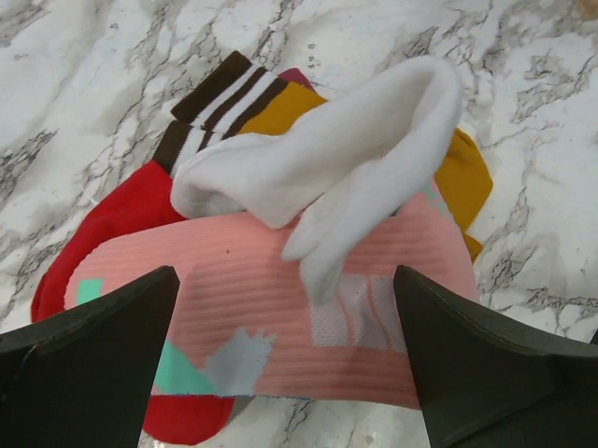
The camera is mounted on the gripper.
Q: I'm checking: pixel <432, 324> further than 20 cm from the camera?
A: No
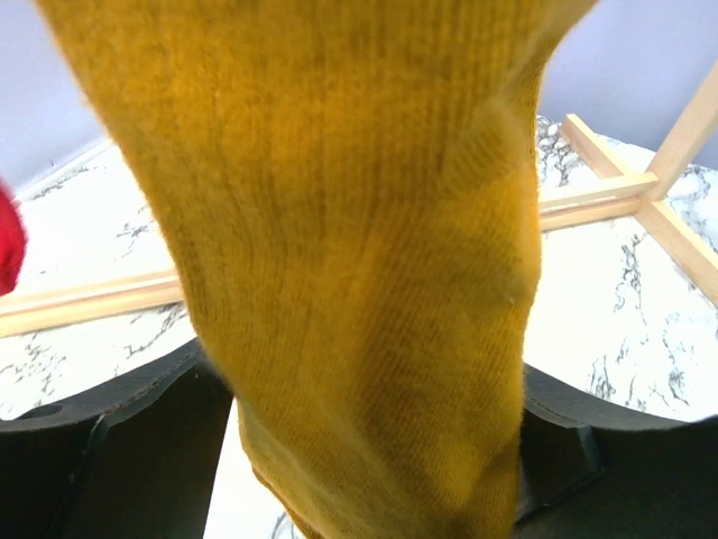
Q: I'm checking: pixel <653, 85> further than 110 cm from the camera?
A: No
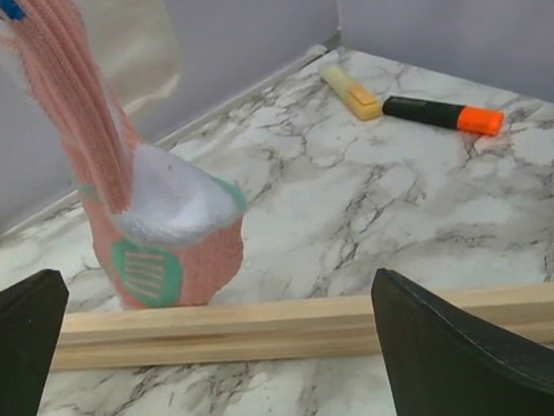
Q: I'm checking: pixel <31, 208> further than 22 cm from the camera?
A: Yes
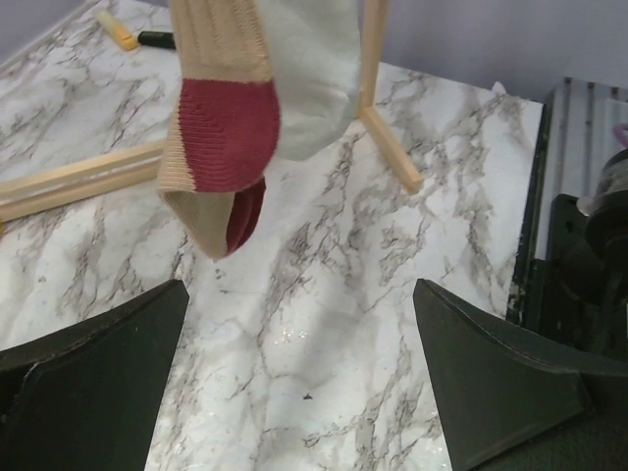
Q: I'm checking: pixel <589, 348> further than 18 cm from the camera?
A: Yes
